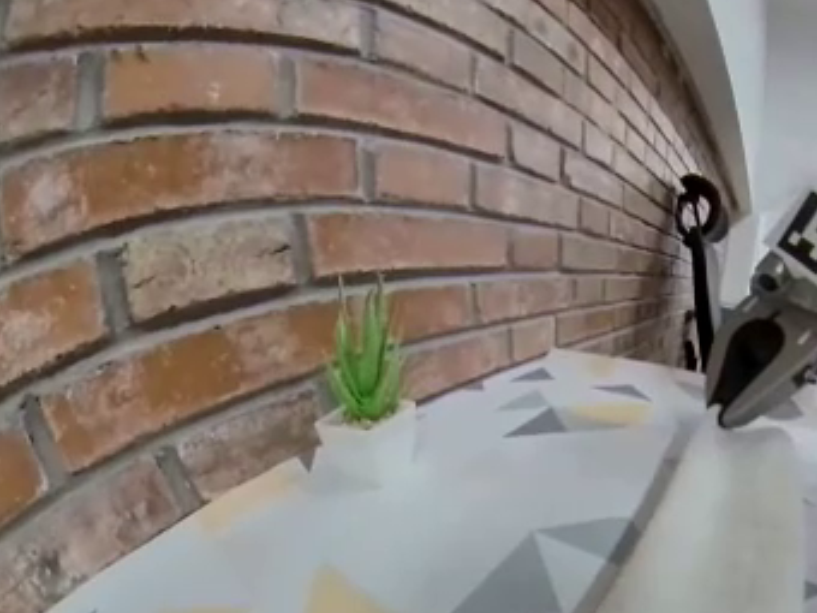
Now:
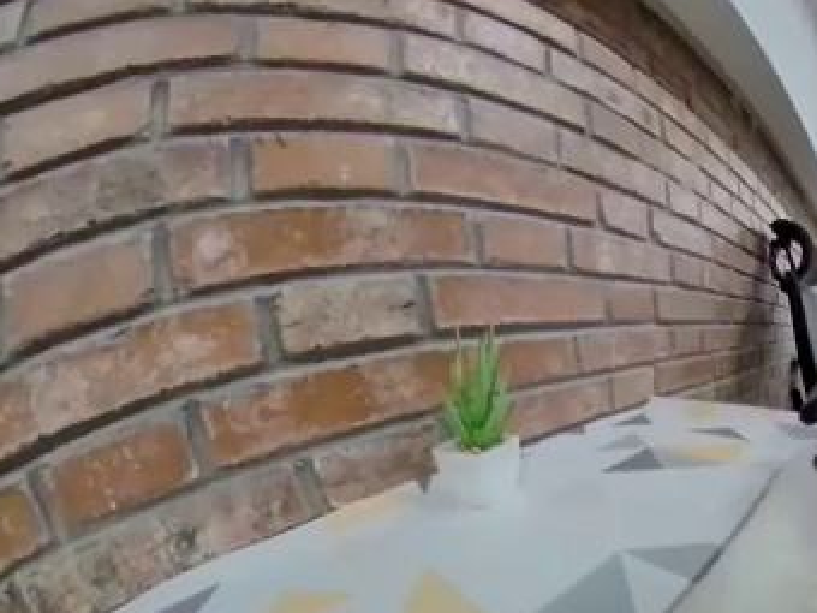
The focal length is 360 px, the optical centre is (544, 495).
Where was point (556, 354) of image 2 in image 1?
[452, 303]
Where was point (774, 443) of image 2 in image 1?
[675, 402]
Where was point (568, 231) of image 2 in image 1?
[472, 167]
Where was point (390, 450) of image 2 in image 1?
[265, 424]
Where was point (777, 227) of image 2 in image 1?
[687, 181]
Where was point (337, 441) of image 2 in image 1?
[202, 420]
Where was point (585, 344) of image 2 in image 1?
[484, 293]
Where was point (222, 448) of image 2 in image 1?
[70, 449]
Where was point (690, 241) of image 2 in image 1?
[601, 187]
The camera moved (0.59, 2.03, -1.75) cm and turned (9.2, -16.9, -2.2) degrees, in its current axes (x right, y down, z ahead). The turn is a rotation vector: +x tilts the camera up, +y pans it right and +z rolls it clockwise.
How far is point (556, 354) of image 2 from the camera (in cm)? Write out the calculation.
Match in image 1: (452, 303)
Lens distortion: too large to triangulate
Estimated depth ≈ 38.4 cm
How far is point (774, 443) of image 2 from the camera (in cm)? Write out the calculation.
Match in image 1: (675, 402)
Lens distortion: too large to triangulate
Estimated depth ≈ 35.4 cm
